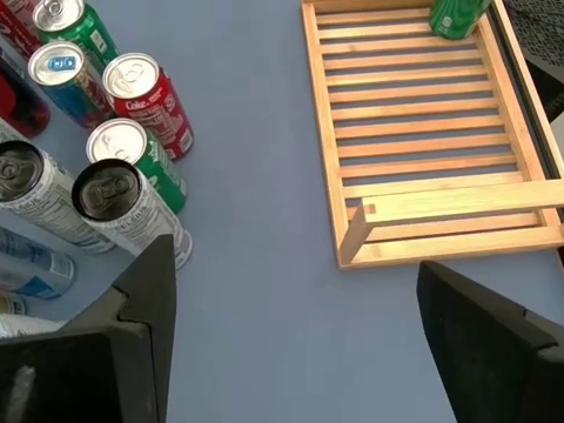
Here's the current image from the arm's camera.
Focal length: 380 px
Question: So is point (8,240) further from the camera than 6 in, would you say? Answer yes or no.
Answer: yes

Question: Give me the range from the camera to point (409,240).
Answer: 414 mm

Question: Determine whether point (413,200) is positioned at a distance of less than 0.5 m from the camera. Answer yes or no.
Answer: yes

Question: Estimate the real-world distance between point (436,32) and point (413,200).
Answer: 373 mm

